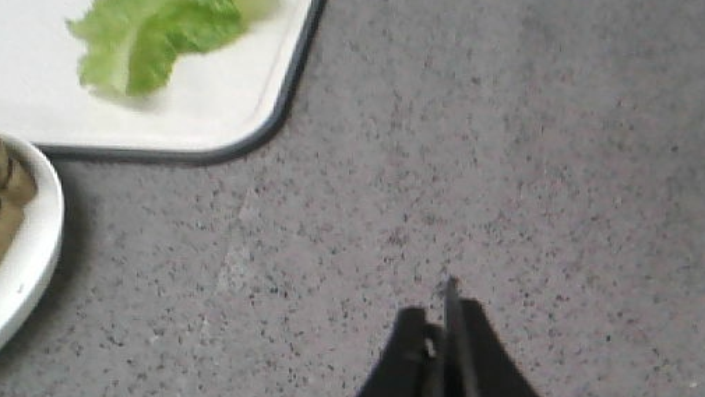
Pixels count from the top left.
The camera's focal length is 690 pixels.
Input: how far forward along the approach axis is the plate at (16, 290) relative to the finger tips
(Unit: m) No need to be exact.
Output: 0.19 metres.
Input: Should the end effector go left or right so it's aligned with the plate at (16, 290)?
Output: Left.
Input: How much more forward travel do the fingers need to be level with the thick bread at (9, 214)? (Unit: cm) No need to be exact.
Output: 22 centimetres.
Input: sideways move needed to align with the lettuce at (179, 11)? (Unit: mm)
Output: Left 167 millimetres.
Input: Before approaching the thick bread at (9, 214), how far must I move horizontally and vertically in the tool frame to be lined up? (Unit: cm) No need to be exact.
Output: Left 22 centimetres; down 7 centimetres.
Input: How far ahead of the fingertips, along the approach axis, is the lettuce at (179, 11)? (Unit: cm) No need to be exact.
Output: 36 centimetres.
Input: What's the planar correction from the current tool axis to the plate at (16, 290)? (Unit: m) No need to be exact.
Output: Left 0.20 metres; down 0.10 metres.
